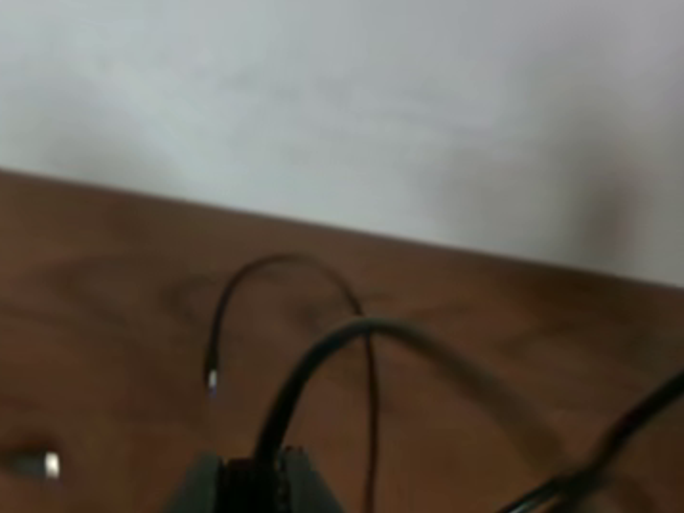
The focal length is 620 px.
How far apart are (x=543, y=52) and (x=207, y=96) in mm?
243

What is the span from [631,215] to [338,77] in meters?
0.33

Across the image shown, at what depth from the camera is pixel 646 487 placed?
22.09 inches

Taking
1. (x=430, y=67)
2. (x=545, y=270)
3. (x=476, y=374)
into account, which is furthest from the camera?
(x=545, y=270)

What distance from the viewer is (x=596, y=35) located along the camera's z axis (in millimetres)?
458

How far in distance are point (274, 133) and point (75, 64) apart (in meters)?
0.16

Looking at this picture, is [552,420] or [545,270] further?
[545,270]

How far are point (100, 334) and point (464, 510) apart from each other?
309 millimetres

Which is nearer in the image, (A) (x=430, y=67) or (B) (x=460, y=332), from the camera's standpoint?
(A) (x=430, y=67)

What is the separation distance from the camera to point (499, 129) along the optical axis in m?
0.52

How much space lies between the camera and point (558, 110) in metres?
0.51

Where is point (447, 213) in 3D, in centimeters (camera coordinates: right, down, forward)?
(9.5, -4.0, 59.8)

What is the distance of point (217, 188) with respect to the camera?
0.55 m

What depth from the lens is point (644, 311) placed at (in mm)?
692

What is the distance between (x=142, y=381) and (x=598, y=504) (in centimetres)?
38.0

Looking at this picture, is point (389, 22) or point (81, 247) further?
point (81, 247)

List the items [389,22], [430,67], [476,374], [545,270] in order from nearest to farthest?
1. [389,22]
2. [430,67]
3. [476,374]
4. [545,270]

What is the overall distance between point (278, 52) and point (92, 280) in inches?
9.03

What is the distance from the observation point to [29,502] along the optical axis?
1.227 feet

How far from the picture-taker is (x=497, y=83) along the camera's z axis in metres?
0.48

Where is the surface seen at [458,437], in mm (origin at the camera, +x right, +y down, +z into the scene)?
(93, 147, 522)

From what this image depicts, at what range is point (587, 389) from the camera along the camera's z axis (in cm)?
60.1

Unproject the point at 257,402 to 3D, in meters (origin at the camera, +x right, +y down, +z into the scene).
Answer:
(-0.066, 0.112, 0.473)
